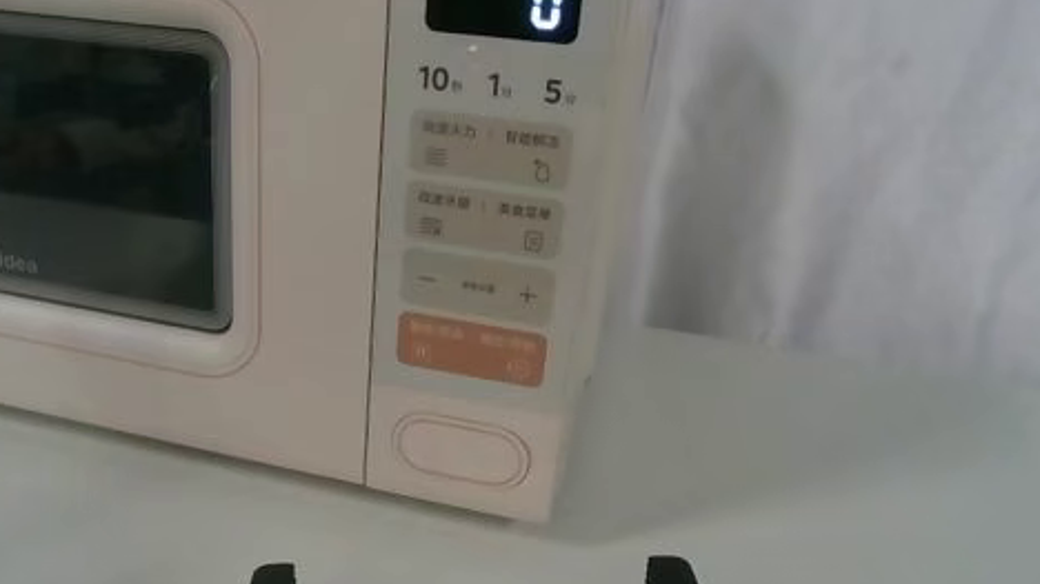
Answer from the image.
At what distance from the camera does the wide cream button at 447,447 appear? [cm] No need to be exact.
36 centimeters, roughly.
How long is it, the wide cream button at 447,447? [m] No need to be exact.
That's around 0.06 meters.
